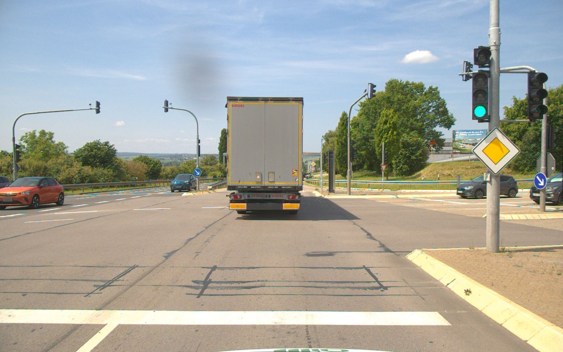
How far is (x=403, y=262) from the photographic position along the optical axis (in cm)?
832

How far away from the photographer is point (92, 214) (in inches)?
725

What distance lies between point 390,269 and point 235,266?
8.44ft

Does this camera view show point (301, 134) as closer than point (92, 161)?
Yes

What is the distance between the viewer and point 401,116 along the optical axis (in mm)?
65202

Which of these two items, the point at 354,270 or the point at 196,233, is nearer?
the point at 354,270

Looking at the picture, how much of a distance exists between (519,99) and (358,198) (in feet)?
108

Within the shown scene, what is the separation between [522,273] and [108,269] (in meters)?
6.36

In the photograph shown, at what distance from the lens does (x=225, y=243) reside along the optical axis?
10678 mm

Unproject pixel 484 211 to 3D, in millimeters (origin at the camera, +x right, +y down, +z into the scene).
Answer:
(8606, 1589, 20568)

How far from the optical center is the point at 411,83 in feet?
227

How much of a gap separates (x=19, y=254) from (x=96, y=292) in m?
3.89

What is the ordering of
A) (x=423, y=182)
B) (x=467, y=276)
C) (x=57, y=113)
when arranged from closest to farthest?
(x=467, y=276)
(x=57, y=113)
(x=423, y=182)

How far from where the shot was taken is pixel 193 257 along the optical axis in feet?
29.2

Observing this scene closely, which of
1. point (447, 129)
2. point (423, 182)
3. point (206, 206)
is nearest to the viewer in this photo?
point (206, 206)

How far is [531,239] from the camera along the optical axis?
37.6 feet

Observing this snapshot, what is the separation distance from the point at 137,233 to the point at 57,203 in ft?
46.6

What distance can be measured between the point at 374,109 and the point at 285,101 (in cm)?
5425

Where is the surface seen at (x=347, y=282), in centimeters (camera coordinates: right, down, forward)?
(89, 150, 681)

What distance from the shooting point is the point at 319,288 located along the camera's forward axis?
647cm

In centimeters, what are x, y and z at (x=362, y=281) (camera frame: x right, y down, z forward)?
(112, 151, 693)

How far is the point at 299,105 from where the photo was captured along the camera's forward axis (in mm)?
15051

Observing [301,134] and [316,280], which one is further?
[301,134]
